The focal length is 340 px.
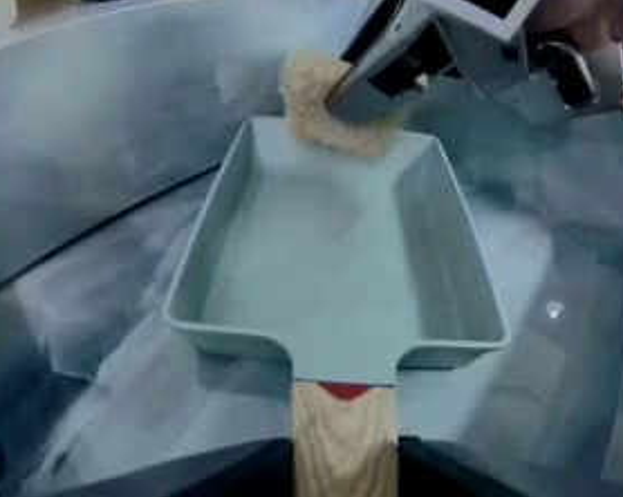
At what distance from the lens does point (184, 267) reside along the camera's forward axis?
0.162 meters

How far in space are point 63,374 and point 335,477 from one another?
152 mm

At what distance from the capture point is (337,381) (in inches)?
4.74

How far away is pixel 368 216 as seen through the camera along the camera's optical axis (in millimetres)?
250

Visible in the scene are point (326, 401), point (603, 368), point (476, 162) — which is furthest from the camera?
point (476, 162)

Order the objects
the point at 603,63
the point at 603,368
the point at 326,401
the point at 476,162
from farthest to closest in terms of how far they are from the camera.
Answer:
1. the point at 476,162
2. the point at 603,368
3. the point at 603,63
4. the point at 326,401

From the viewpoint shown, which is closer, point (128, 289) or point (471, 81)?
point (471, 81)

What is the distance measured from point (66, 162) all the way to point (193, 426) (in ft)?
0.554

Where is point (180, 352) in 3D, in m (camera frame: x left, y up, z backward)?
(0.070, -0.054, -0.168)

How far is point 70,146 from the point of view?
17.8 cm

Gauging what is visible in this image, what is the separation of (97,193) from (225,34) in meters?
0.137

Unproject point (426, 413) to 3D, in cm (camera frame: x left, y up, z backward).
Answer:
(-5.7, -8.2, -15.1)

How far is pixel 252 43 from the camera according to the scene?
230mm

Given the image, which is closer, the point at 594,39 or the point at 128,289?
the point at 594,39

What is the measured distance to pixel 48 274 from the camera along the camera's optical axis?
0.644ft

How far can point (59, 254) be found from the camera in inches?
8.22

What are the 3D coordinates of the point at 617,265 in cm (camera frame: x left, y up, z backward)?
(-26.6, -1.0, -23.0)

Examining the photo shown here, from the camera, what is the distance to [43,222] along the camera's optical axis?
189mm

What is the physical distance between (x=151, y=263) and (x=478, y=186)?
0.925 ft

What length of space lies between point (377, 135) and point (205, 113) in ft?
0.421

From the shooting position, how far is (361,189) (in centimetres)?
27.3

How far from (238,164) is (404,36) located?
0.482ft

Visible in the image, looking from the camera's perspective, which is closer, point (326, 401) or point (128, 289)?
point (326, 401)
